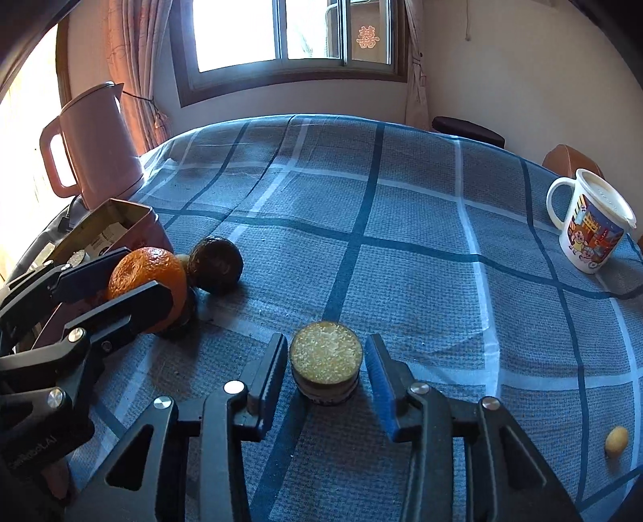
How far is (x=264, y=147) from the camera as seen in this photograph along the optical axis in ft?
1.010

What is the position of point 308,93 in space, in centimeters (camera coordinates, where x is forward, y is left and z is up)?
(117.5, 9.4, 109.0)

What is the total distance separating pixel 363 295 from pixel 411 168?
0.192 meters

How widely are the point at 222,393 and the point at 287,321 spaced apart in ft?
0.264

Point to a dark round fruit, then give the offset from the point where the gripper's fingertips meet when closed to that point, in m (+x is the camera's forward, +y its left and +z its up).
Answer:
[216,265], offset (0.028, 0.075, 0.044)

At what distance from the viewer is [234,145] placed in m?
0.319

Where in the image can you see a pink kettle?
(95, 141)

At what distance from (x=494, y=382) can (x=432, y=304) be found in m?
0.068

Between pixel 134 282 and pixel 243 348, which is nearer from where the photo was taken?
pixel 134 282

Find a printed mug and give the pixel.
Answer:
(591, 227)

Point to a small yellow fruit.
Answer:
[616, 441]

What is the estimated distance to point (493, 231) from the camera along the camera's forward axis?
0.689 ft

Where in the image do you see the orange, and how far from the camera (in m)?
(147, 277), 0.093 m

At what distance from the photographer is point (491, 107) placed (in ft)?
4.576

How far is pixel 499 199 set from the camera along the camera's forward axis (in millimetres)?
237

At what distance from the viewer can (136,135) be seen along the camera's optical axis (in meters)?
0.662

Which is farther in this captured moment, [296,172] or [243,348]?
[296,172]

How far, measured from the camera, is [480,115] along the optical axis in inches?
59.77

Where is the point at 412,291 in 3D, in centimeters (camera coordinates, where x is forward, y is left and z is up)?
(16.2, -6.0, -1.0)

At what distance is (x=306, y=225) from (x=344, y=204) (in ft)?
0.166

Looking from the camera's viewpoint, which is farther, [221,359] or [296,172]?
[296,172]

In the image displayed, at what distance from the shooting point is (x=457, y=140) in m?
0.257
